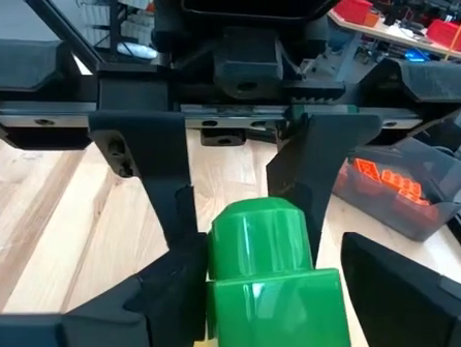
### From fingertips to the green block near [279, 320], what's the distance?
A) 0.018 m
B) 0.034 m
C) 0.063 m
B

